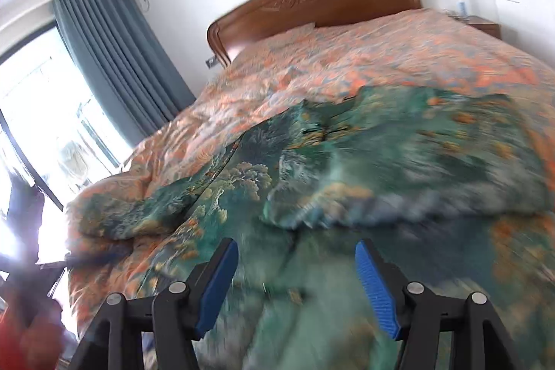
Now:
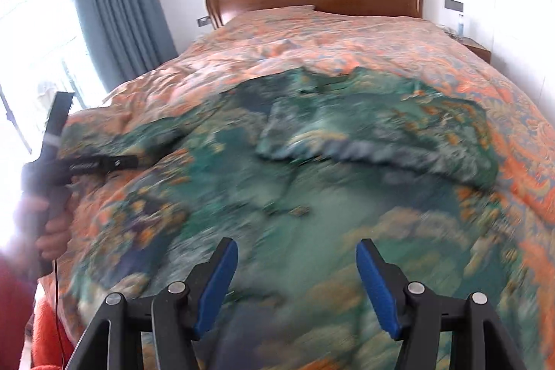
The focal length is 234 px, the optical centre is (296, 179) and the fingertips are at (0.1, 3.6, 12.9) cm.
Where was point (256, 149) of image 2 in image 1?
[260, 216]
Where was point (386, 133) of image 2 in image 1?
[420, 171]
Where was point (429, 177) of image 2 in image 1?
[461, 222]
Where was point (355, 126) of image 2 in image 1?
[379, 170]
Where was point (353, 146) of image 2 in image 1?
[382, 202]
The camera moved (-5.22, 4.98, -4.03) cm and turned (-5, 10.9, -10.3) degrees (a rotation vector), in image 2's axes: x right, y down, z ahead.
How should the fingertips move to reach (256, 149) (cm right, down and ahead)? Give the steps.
Same point in image 1: (260, 216)
Lens distortion: small
With the camera's turn undone = (260, 216) rotated by (5, -10.9, 10.3) degrees = (209, 185)
Parallax in x = 209 - 256 = -47 px
Pixels from centre = 209 - 296 = -87 px
Depth = (focal length · move right - pixels from centre · move ahead) / parallax = (234 · (-5.22) - (-87) · (-4.03)) / (-47) = (-1221.48 - 350.61) / (-47) = -1572.09 / (-47) = 33.4 cm
Right of the camera = (x - centre x) · depth / focal length = (256 - 296) · 33.4 / 234 = -5.7 cm
Down from the camera = (y - centre y) · depth / focal length = (149 - 179) · 33.4 / 234 = -4.3 cm
From the fingertips = (right, down, depth) - fingertips = (-5.7, -4.3, 33.4) - (0.1, 3.6, 12.9) = (-5.8, -7.9, 20.5) cm
Would closing now pinch that exact spot? no
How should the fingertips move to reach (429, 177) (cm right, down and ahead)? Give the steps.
Same point in image 1: (461, 222)
Lens distortion: too large to triangulate
Estimated depth ≈ 24.1 cm
Right of the camera ≈ 15.5 cm
Down from the camera ≈ -0.2 cm
From the fingertips = (right, down, depth) - fingertips = (15.5, -0.2, 24.1) - (0.1, 3.6, 12.9) = (15.4, -3.8, 11.2) cm
Would closing now pinch that exact spot? no
